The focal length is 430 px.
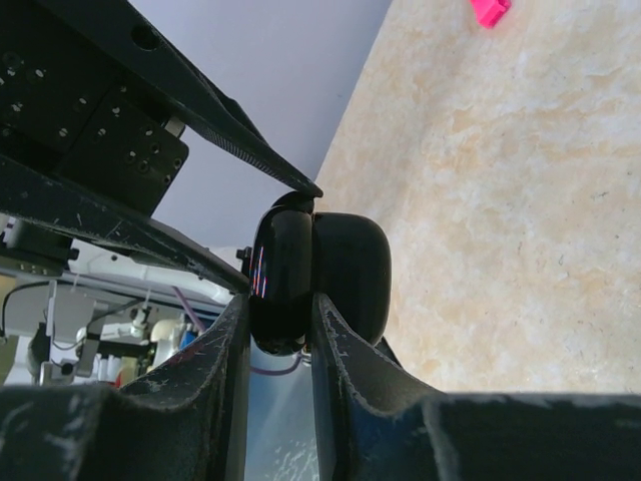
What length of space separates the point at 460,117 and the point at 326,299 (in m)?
0.40

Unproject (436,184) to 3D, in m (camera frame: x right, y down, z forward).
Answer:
(0.125, -0.061, 0.481)

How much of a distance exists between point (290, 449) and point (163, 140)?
1.798 feet

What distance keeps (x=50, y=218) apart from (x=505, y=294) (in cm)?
33.1

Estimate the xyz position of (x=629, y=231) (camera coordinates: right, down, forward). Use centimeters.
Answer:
(19.8, -0.5, 28.7)

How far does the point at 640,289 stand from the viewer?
273 millimetres

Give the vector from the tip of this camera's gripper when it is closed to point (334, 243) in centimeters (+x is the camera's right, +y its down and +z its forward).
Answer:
(1.7, -2.1, 0.7)

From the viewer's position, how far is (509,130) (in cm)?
40.3

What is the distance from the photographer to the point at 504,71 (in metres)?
0.43

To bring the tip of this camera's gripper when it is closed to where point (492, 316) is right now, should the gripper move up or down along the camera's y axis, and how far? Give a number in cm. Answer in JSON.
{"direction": "down", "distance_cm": 4.2}

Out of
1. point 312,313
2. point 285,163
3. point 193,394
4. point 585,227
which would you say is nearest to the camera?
point 193,394

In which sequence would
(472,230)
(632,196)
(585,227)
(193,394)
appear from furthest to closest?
(472,230), (585,227), (632,196), (193,394)

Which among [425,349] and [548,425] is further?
[425,349]

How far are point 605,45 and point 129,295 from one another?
0.85 m

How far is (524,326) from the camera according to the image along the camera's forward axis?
0.34 m

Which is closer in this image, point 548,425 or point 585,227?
point 548,425

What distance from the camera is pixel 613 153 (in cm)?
31.1

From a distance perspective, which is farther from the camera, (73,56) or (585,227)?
(585,227)

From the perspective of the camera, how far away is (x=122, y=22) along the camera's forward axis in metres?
0.14

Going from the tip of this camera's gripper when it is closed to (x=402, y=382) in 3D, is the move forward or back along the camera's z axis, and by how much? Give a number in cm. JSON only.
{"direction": "back", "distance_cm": 7.1}

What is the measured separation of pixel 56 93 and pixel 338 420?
147 millimetres

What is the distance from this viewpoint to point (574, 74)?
35.7 centimetres

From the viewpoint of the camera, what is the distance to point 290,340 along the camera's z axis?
0.456 feet

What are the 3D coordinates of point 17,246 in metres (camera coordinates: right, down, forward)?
(-0.327, 0.006, 0.444)

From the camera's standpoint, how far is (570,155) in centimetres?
34.1

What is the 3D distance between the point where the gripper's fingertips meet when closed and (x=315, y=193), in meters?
0.04

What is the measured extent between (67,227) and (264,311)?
0.07 meters
